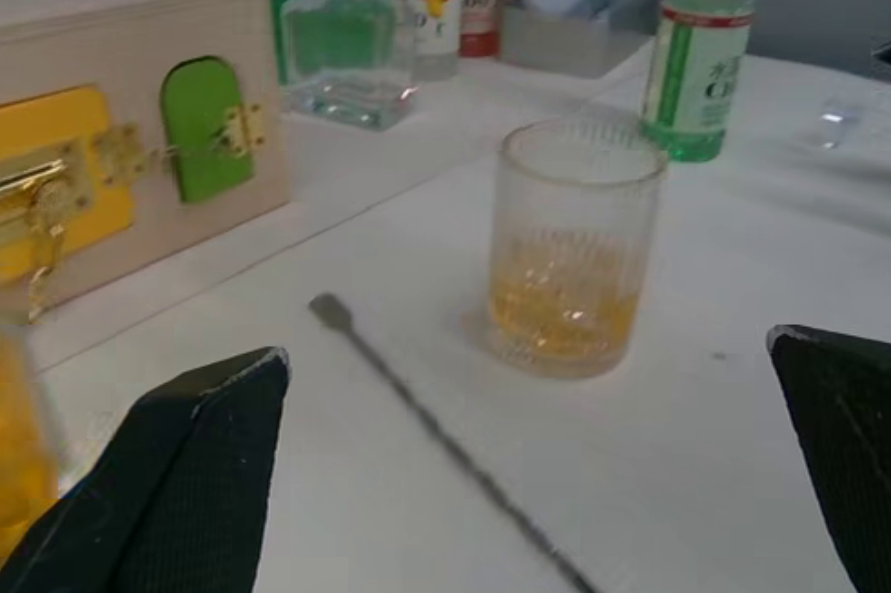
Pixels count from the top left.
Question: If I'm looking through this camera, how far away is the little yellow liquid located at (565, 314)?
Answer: Roughly 30.4 centimeters.

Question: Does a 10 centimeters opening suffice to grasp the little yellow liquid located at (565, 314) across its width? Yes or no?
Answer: yes

